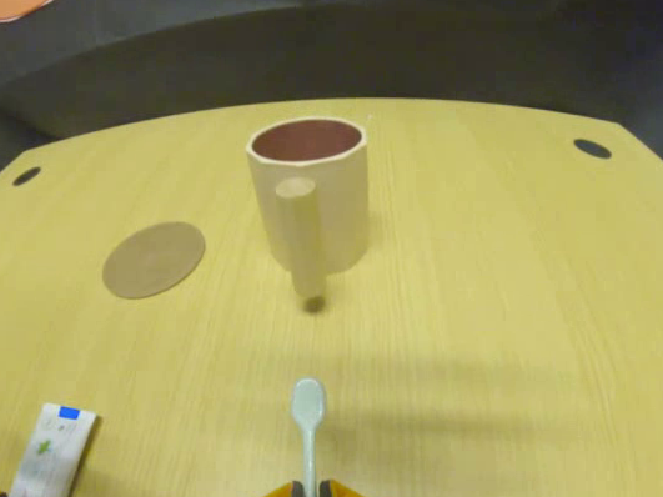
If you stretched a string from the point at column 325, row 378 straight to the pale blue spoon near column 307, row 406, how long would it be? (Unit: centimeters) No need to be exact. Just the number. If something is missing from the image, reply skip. 8
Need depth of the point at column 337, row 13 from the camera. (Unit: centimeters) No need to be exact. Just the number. 47
